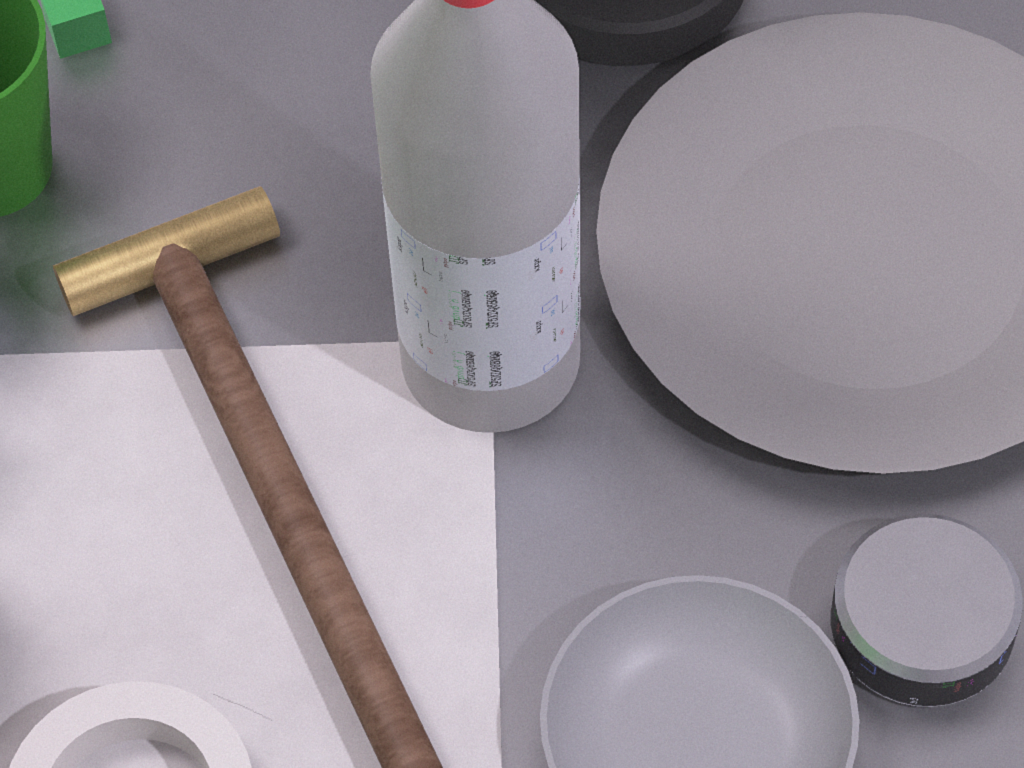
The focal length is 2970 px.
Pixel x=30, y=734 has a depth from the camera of 133 cm.
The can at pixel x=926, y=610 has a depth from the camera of 134 cm.
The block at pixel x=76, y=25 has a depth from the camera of 154 cm.
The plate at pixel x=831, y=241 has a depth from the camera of 148 cm.
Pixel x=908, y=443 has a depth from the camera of 141 cm.
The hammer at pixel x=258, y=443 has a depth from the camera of 140 cm.
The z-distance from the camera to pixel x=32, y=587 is 140 cm.
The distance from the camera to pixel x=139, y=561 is 140 cm.
